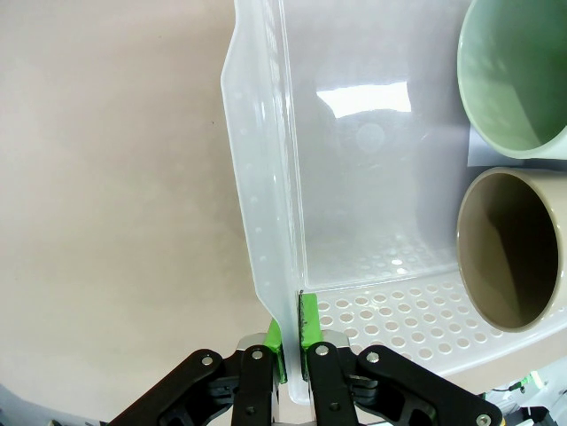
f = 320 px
In this picture, how far from the camera is pixel 164,106? Roughly is fine.
~15 cm.
How far is pixel 528,349 from pixel 395,386? Roughly is fine.
~33 cm.
What's the camera depth reading for pixel 395,386? Roughly is fine.
~8 cm.
If you stretched a string from pixel 267,343 straight to pixel 164,106, how long would it be? Roughly is fine.
~12 cm.
Is pixel 539,219 more in the foreground than pixel 528,349? (yes/no)
Yes.
So how much further back is pixel 187,331 than pixel 267,343, then? Roughly is fine.
~11 cm.
